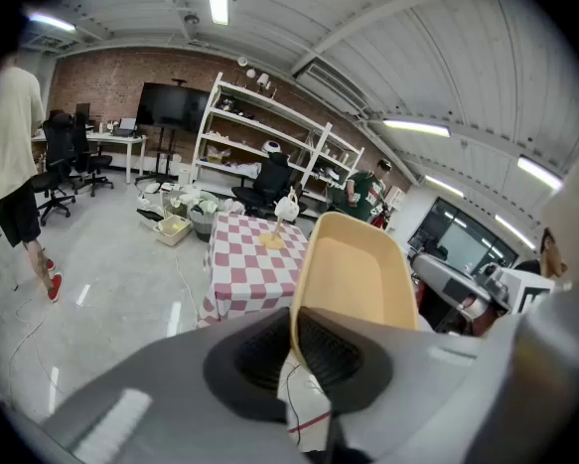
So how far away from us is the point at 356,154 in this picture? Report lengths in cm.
297.8 centimetres

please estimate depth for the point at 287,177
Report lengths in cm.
221.9 centimetres

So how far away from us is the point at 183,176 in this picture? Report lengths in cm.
205.2 centimetres

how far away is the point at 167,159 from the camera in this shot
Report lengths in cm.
205.3 centimetres

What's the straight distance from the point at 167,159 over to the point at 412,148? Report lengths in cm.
543.1 centimetres

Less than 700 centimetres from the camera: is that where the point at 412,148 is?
yes

